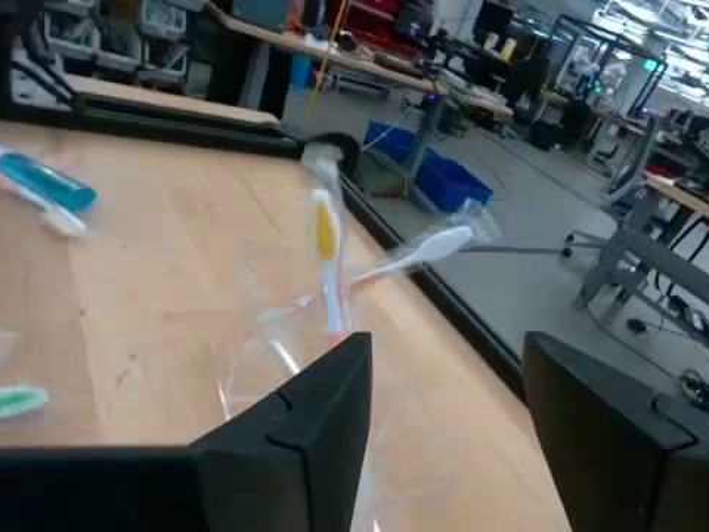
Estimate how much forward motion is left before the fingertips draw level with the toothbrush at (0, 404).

Estimated 9.8 centimetres.

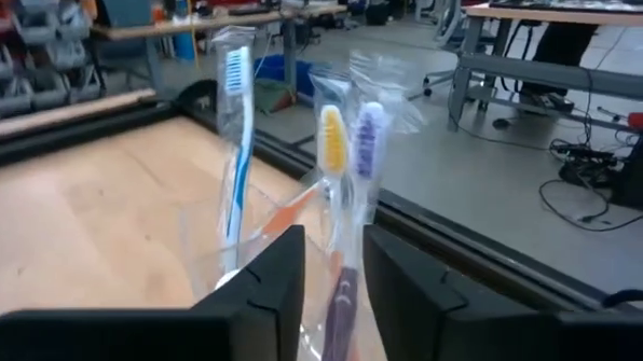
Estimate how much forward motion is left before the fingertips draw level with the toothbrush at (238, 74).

Estimated 14.4 centimetres.

